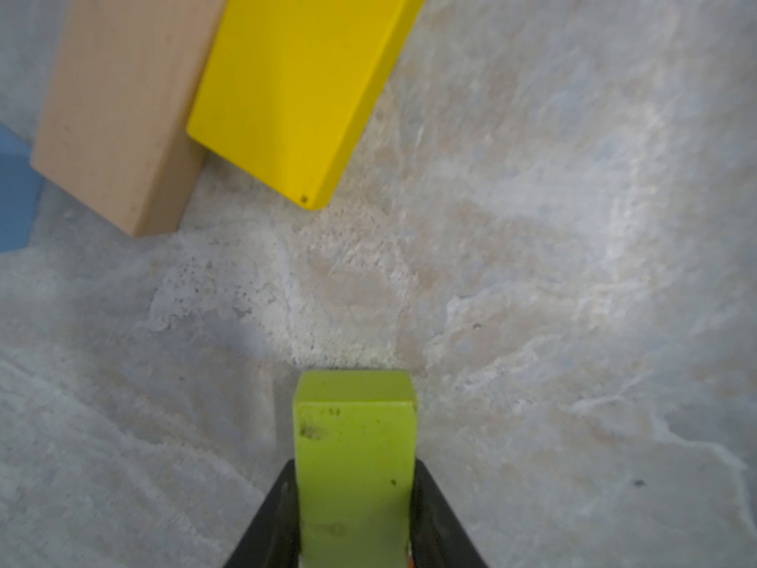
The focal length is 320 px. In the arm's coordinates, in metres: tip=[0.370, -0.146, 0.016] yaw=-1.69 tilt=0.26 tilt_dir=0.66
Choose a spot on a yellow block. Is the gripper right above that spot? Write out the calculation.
Yellow block: at (295, 95)
Where the gripper would land: (356, 472)
Gap right in the image ~ -0.009 m
Gap up in the image ~ 0.092 m
Image right, in the arm's axes = (cos(yaw), sin(yaw)) = (cos(-1.69), sin(-1.69)) = (-0.119, -0.993)
Image up, in the arm's axes = (-sin(yaw), cos(yaw)) = (0.993, -0.119)
Move = gap right * image right + gap up * image up = -0.009 * (-0.119, -0.993) + 0.092 * (0.993, -0.119) = (0.092, -0.002) m
Target = tip + move = (0.370, -0.146) + (0.092, -0.002) = (0.462, -0.148) m
Distance to move = sqrt(0.092**2 + (-0.002)**2) = 0.092 m
Lined up (within 0.02 m)? 0.092 >= 0.02, so no
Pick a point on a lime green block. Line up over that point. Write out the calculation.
Lime green block: at (353, 434)
Where the gripper would land: (356, 472)
Gap right in the image ~ 0.002 m
Gap up in the image ~ 0.023 m
Image right, in the arm's axes = (cos(yaw), sin(yaw)) = (cos(-1.69), sin(-1.69)) = (-0.119, -0.993)
Image up, in the arm's axes = (-sin(yaw), cos(yaw)) = (0.993, -0.119)
Move = gap right * image right + gap up * image up = 0.002 * (-0.119, -0.993) + 0.023 * (0.993, -0.119) = (0.023, -0.005) m
Target = tip + move = (0.370, -0.146) + (0.023, -0.005) = (0.393, -0.151) m
Distance to move = sqrt(0.023**2 + (-0.005)**2) = 0.024 m
Lined up before moving (within 0.02 m)? 0.024 >= 0.02, so no
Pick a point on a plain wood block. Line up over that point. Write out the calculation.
Plain wood block: at (118, 115)
Where the gripper would land: (356, 472)
Gap right in the image ~ -0.048 m
Gap up in the image ~ 0.090 m
Image right, in the arm's axes = (cos(yaw), sin(yaw)) = (cos(-1.69), sin(-1.69)) = (-0.119, -0.993)
Image up, in the arm's axes = (-sin(yaw), cos(yaw)) = (0.993, -0.119)
Move = gap right * image right + gap up * image up = -0.048 * (-0.119, -0.993) + 0.090 * (0.993, -0.119) = (0.095, 0.037) m
Target = tip + move = (0.370, -0.146) + (0.095, 0.037) = (0.465, -0.109) m
Distance to move = sqrt(0.095**2 + 0.037**2) = 0.102 m
Lined up before moving (within 0.02 m)? 0.102 >= 0.02, so no
